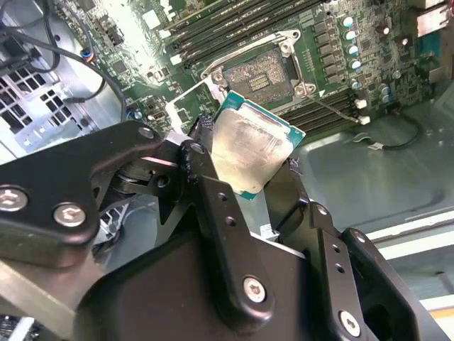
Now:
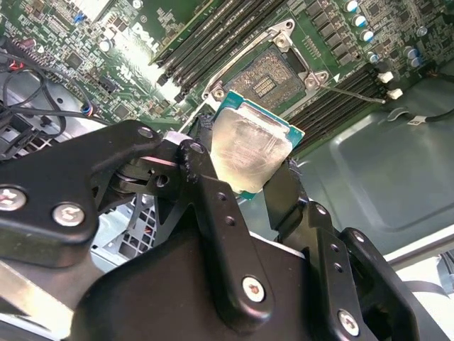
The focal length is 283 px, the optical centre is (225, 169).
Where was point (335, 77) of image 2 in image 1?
[320, 92]
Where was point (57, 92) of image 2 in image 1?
[57, 29]
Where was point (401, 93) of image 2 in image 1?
[368, 120]
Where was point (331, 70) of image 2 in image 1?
[319, 85]
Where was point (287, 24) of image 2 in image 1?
[294, 33]
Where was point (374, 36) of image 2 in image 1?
[360, 67]
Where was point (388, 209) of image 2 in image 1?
[337, 212]
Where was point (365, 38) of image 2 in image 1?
[353, 66]
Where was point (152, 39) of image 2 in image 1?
[170, 7]
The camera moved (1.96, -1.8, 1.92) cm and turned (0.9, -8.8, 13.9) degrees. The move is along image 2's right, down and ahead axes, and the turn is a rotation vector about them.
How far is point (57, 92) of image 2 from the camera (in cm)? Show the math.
In image 1: (57, 29)
Lens distortion: small
Without the rotation = (57, 29) rotated by (-0.9, 8.8, -13.9) degrees = (87, 81)
Shift in x = 87 - 57 = 30 px
Pixels from centre = 87 - 225 = -138 px
Depth = (focal length * move right - pixels from centre * move ahead) / shift = (283 * 1.96 - (-138) * 1.92) / 30 = (554.68 - (-264.96)) / 30 = 819.64 / 30 = 27.3 cm
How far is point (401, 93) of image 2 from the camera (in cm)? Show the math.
In image 1: (368, 120)
Lens distortion: small
Without the rotation = (368, 120) rotated by (-0.9, 8.8, -13.9) degrees = (409, 79)
Shift in y = 79 - 93 = -14 px
Pixels from centre = 79 - 169 = -90 px
Depth = (focal length * move down - pixels from centre * move ahead) / shift = (283 * (-1.8) - (-90) * 1.92) / (-14) = (-509.4 - (-172.8)) / (-14) = -336.6 / (-14) = 24.0 cm
